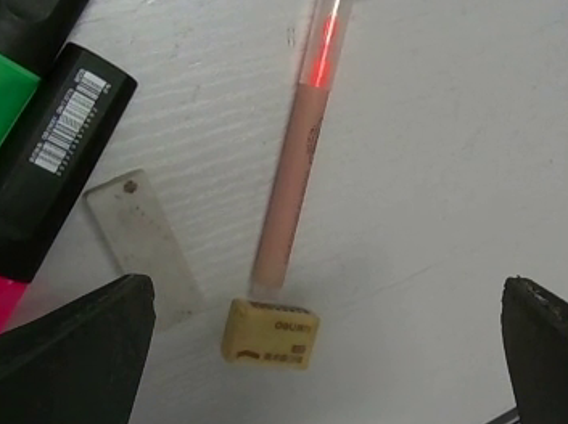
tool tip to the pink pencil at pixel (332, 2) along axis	12.3 centimetres
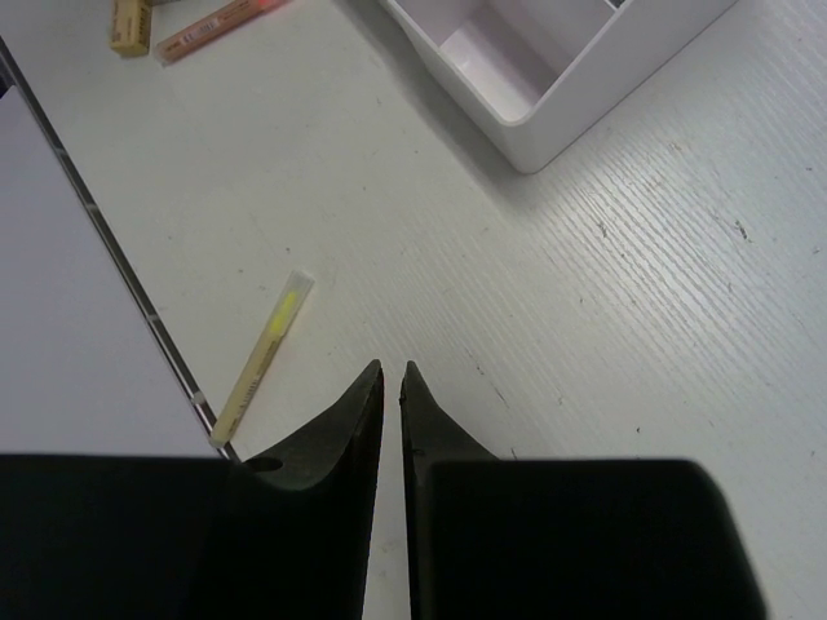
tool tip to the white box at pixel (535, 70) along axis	18.3 centimetres
